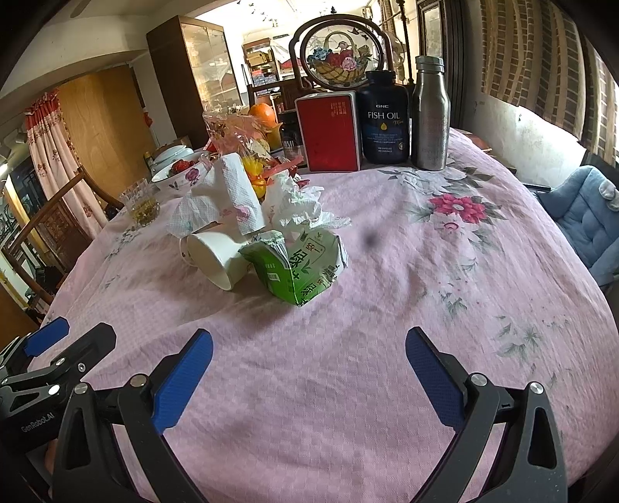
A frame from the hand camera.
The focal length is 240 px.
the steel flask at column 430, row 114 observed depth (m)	0.308
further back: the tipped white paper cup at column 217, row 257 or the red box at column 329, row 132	red box
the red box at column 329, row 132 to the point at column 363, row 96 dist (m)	0.092
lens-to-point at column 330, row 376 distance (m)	0.163
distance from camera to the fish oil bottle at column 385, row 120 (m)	0.338
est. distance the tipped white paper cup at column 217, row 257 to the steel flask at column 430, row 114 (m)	0.391
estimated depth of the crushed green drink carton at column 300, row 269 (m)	0.206
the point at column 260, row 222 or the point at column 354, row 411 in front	point at column 354, row 411
